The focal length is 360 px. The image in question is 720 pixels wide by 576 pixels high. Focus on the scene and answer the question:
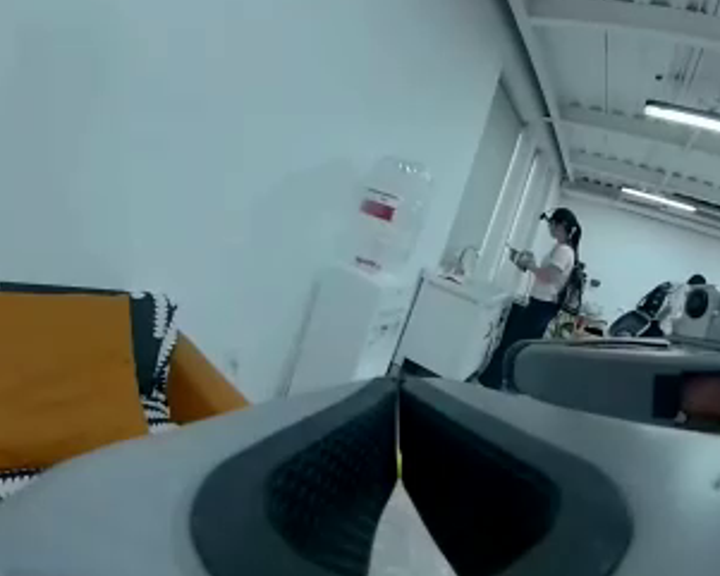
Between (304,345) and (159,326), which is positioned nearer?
(159,326)

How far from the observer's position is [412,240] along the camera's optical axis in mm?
1429

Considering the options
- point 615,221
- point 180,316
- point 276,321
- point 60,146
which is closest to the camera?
point 60,146

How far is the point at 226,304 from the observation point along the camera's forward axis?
1258 mm

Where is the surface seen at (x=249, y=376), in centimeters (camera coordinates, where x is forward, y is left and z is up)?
(149.9, 45.3, -37.4)

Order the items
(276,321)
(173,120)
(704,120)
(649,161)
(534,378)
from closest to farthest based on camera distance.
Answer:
(534,378)
(173,120)
(276,321)
(704,120)
(649,161)

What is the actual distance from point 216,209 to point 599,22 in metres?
2.467

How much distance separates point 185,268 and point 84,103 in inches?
21.80

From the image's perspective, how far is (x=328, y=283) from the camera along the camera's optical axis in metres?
1.459

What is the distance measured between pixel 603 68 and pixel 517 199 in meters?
1.877

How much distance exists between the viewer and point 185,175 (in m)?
0.951

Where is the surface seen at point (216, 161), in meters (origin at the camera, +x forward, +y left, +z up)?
(1.004, 0.440, 0.366)

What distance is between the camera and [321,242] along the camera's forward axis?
152.1 centimetres

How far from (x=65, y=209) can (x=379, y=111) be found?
4.055 ft

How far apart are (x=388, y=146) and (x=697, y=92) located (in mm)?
2879

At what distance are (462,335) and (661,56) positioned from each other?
2.632 meters

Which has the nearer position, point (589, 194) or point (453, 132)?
point (453, 132)

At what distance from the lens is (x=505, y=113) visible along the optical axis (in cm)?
303.0

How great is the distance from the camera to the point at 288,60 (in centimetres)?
101.5

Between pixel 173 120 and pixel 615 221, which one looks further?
pixel 615 221

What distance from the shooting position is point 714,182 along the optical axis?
3.336m

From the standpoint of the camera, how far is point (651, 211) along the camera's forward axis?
401.1 cm

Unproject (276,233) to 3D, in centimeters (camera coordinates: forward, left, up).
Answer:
(130.4, 31.0, 19.6)
